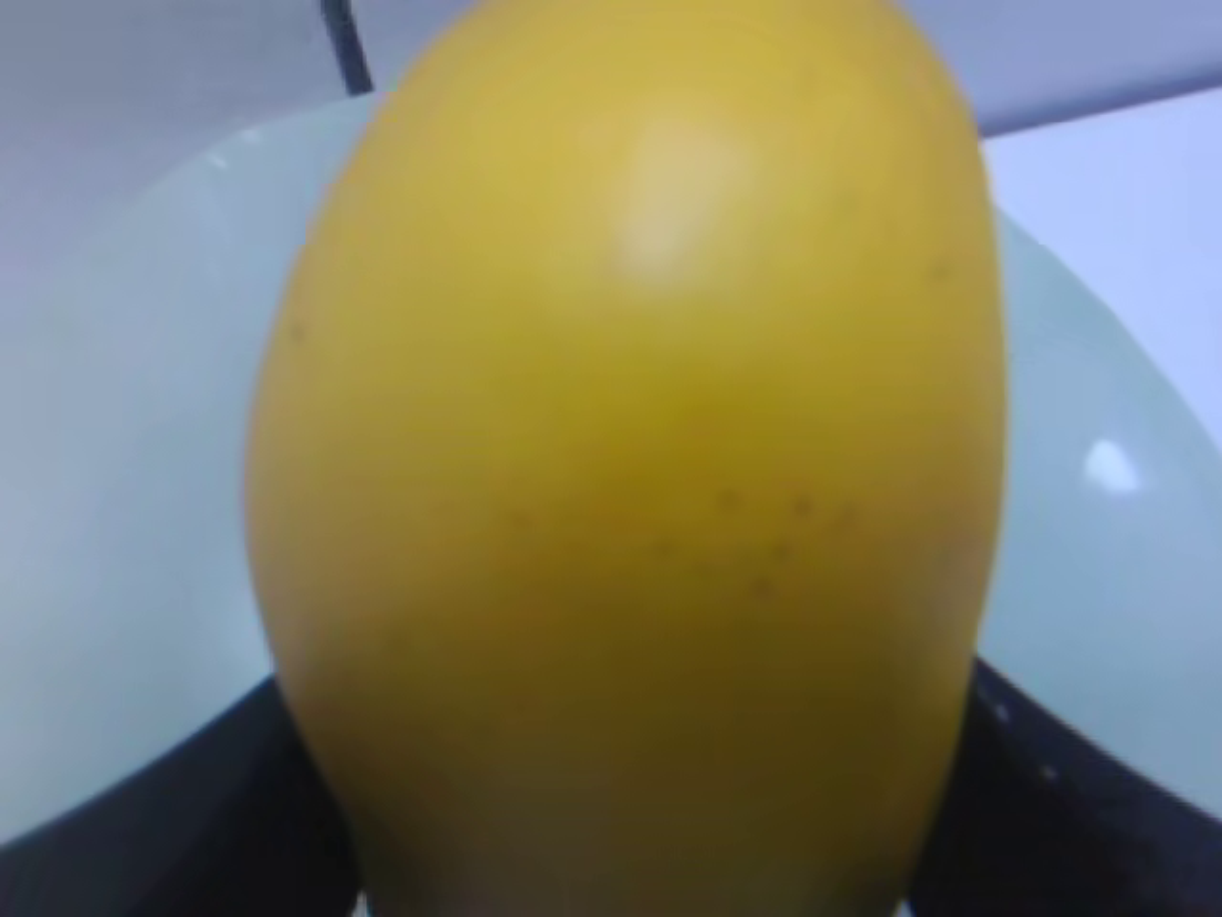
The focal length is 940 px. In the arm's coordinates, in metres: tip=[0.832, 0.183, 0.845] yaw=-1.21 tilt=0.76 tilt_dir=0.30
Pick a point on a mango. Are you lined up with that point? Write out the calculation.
Mango: at (629, 459)
Where the gripper would land if it went straight down: (632, 701)
Offset right in the picture ≈ -0.005 m
Offset up in the picture ≈ 0.009 m
Picture right, in the arm's axes = (cos(yaw), sin(yaw)) = (cos(-1.21), sin(-1.21)) = (0.353, -0.936)
Picture up, in the arm's axes = (-sin(yaw), cos(yaw)) = (0.936, 0.353)
Move = offset right * picture right + offset up * picture up = -0.005 * (0.353, -0.936) + 0.009 * (0.936, 0.353) = (0.007, 0.008) m
Goal = tip + move = (0.832, 0.183) + (0.007, 0.008) = (0.839, 0.191) m
Length of the move = sqrt(0.007^2 + 0.008^2) = 0.011 m
Lined up (within 0.02 m)? 0.011 < 0.02, so yes
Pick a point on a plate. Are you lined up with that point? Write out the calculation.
Plate: at (136, 478)
Where the gripper would land if it went straight down: (632, 701)
Offset right in the picture ≈ -0.080 m
Offset up in the picture ≈ 0.038 m
Picture right, in the arm's axes = (cos(yaw), sin(yaw)) = (cos(-1.21), sin(-1.21)) = (0.353, -0.936)
Picture up, in the arm's axes = (-sin(yaw), cos(yaw)) = (0.936, 0.353)
Move = offset right * picture right + offset up * picture up = -0.080 * (0.353, -0.936) + 0.038 * (0.936, 0.353) = (0.007, 0.088) m
Goal = tip + move = (0.832, 0.183) + (0.007, 0.088) = (0.839, 0.271) m
Length of the move = sqrt(0.007^2 + 0.088^2) = 0.088 m
Lined up (within 0.02 m)? 0.088 >= 0.02, so no
